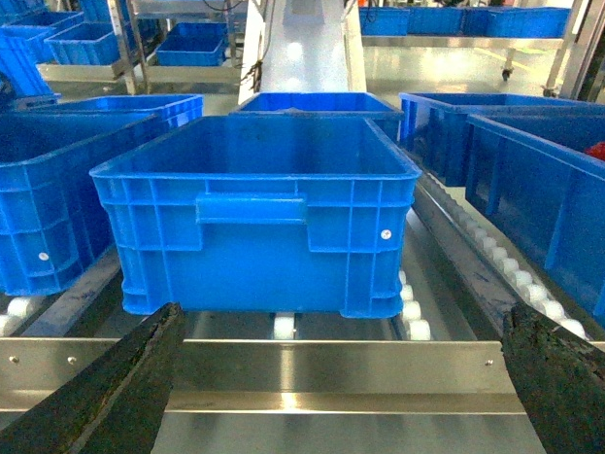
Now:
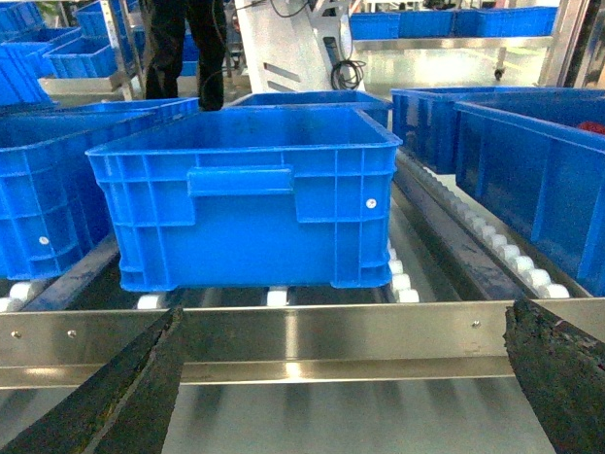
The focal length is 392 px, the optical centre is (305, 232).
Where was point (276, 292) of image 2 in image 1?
[282, 318]
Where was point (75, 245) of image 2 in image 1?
[75, 260]
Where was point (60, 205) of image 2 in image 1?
[61, 220]
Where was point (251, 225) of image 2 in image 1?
[260, 252]
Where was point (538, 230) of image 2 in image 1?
[552, 258]
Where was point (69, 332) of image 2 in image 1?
[69, 359]
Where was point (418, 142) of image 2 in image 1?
[426, 150]
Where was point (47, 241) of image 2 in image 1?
[46, 257]
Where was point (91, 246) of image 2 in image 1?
[92, 260]
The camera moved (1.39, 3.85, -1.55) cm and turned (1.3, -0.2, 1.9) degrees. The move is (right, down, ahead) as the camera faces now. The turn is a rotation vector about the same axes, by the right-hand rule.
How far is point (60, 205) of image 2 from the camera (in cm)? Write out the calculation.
Match in image 1: (61, 220)
Lens distortion: small
Without the rotation = (61, 220) rotated by (-1.3, 0.2, -1.9) degrees = (63, 237)
Parallax in y = 237 - 205 = 32 px
Pixels from centre = 237 - 232 = 5 px
Depth = (focal length * move down - pixels from centre * move ahead) / parallax = (392 * 3.85 - 5 * (-1.55)) / 32 = (1509.2 - (-7.75)) / 32 = 1516.95 / 32 = 47.4 cm
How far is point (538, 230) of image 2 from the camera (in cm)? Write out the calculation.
Match in image 1: (552, 258)
Lens distortion: small
Without the rotation = (552, 258) rotated by (-1.3, 0.2, -1.9) degrees = (555, 259)
Parallax in y = 259 - 230 = 29 px
Pixels from centre = 259 - 232 = 27 px
Depth = (focal length * move down - pixels from centre * move ahead) / parallax = (392 * 3.85 - 27 * (-1.55)) / 29 = (1509.2 - (-41.85)) / 29 = 1551.05 / 29 = 53.5 cm
